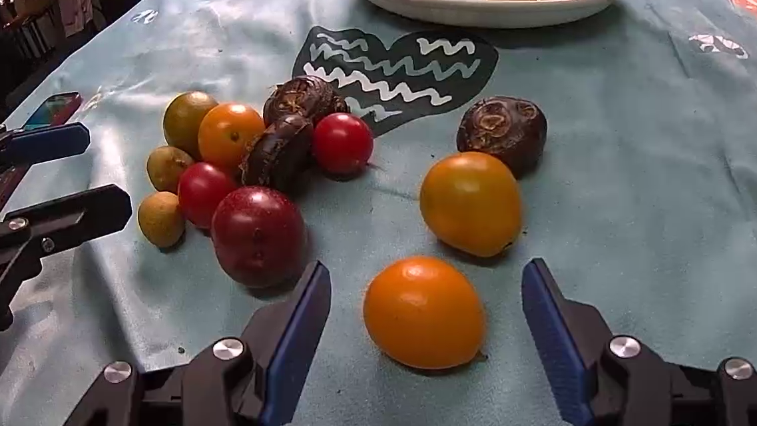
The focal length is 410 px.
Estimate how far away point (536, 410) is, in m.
0.111
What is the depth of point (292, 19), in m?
0.332
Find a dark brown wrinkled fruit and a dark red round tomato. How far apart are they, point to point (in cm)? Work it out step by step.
Dark brown wrinkled fruit: at (506, 128), depth ≈ 18.2 cm
Dark red round tomato: at (343, 143), depth ≈ 18.6 cm
Difference in the image plane ≈ 7.4 cm
Depth difference = 18.6 - 18.2 = 0.4 cm
Straight-line distance = √(difference in the image plane² + depth difference²) = √(7.4² + 0.4²) = 7.4 cm
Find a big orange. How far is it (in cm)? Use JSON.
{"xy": [425, 314], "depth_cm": 11.5}
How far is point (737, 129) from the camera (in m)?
0.190
